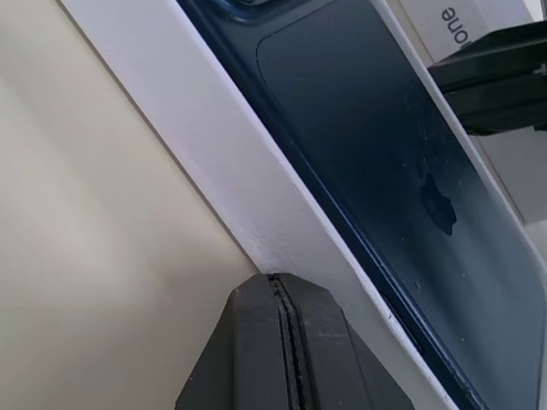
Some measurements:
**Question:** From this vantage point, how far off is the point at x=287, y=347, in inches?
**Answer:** 2.7 inches

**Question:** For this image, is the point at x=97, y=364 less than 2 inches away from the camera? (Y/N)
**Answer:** N

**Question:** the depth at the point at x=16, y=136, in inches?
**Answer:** 3.4 inches

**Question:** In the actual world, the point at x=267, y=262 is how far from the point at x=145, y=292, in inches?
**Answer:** 0.9 inches

